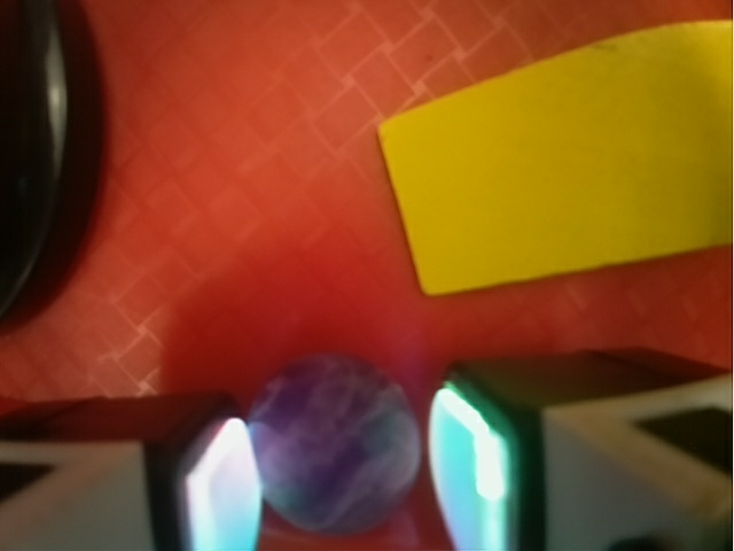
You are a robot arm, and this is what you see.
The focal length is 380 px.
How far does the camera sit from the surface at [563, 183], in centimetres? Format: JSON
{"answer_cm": 6.3}
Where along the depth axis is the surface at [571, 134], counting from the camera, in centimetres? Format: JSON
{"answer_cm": 6.2}
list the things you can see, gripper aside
ball, flat card-like piece, dark rounded object, patterned surface
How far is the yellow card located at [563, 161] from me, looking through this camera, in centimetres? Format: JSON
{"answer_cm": 6.2}
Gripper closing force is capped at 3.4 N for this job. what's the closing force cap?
3.4 N
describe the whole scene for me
Wrist-cam view of a red surface with a woven-look pattern. A marbled purple ball sits between two gripper fingers at the bottom, and a flat yellow piece lies at the upper right. Part of a dark, rounded object shows at the left edge.
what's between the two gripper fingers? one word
ball
